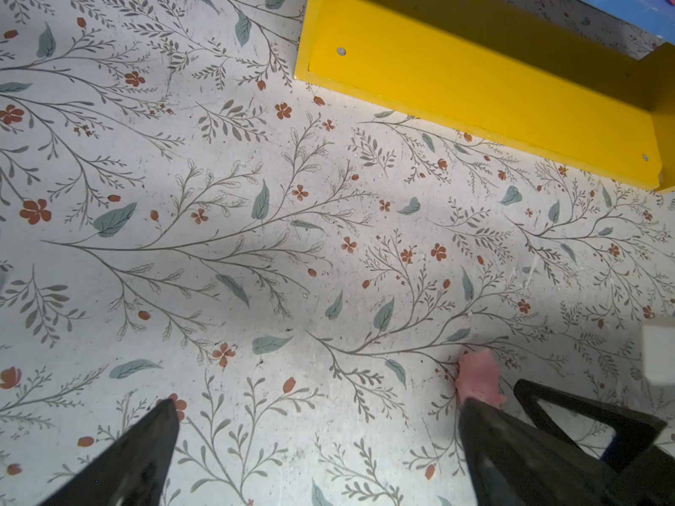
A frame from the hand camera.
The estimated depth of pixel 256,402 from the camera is 207 millimetres.
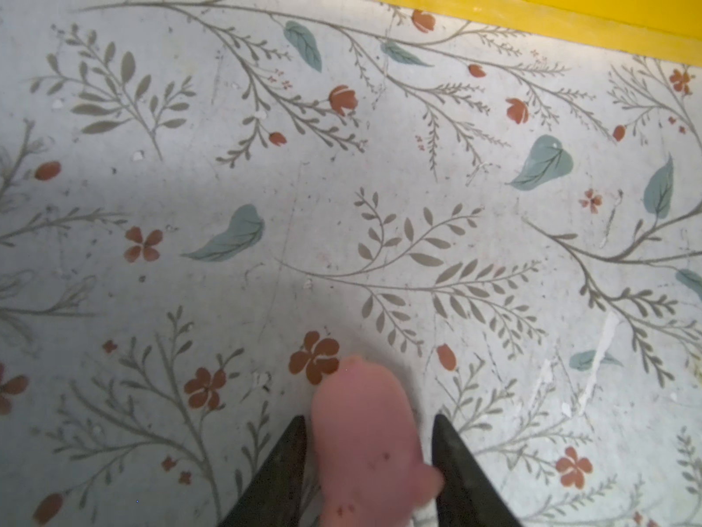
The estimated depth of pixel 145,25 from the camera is 116 millimetres.
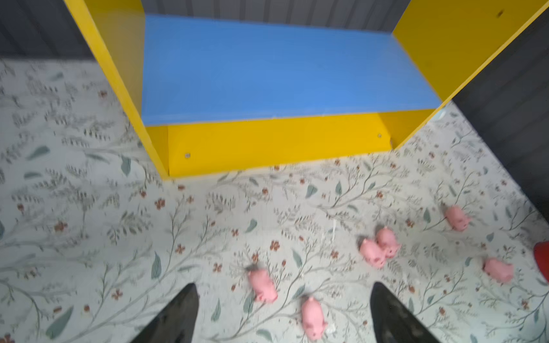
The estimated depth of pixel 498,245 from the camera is 433 millimetres.
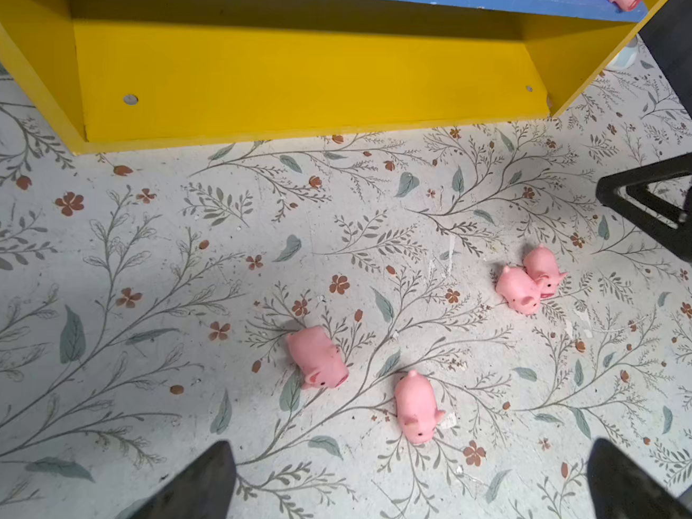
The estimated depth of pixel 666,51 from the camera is 546 millimetres.
